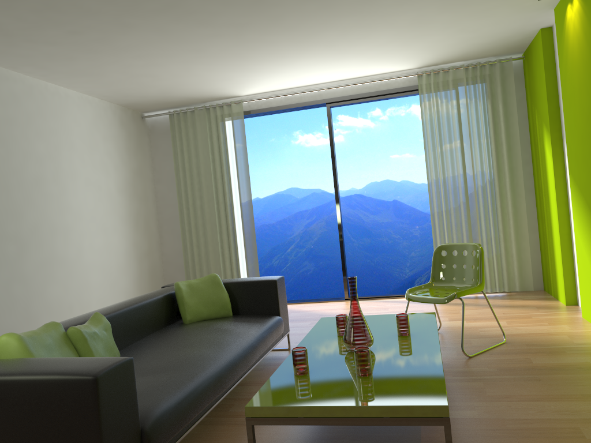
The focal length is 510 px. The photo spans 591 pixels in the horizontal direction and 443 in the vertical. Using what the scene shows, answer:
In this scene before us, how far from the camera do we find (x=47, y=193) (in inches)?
191

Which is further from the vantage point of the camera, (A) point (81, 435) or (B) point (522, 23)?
(B) point (522, 23)

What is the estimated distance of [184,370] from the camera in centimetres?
267

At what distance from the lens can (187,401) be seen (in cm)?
236

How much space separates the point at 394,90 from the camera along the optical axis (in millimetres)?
6026

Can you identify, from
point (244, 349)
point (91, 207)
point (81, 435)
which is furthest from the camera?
point (91, 207)

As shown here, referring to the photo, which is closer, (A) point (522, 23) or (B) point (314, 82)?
(A) point (522, 23)

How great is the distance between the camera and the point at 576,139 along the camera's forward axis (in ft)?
13.3

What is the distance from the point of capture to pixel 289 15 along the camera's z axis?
12.9ft

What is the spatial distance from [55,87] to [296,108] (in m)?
2.71

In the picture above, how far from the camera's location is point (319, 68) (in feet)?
17.8

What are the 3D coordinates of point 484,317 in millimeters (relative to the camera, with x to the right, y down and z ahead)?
(1741, 885, 4714)

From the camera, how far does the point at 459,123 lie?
5.75 metres

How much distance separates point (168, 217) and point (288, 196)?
19.3 ft

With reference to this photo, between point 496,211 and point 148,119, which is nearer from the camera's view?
point 496,211

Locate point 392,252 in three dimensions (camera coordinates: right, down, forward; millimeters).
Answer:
(2323, 751, 12228)

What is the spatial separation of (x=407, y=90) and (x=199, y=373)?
4474 mm

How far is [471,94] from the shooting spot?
5.71 meters

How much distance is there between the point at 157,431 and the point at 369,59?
169 inches

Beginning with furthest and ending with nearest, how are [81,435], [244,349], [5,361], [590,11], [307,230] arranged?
[307,230], [590,11], [244,349], [5,361], [81,435]

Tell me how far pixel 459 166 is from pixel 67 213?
4200mm

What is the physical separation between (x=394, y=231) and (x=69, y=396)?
35.7 feet

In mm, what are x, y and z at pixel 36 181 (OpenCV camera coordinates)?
(-2391, -370, 4717)
